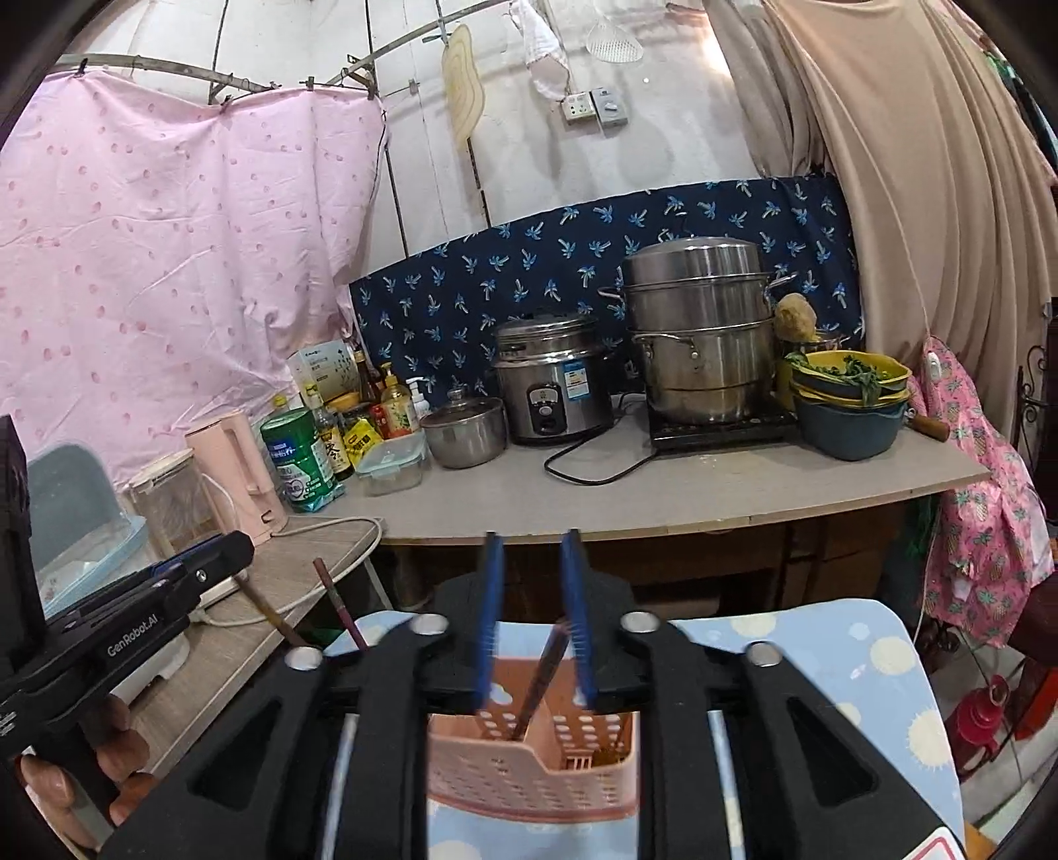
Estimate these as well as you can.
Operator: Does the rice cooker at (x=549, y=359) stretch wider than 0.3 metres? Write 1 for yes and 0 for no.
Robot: 0
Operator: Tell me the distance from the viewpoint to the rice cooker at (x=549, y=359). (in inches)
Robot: 31.6 inches
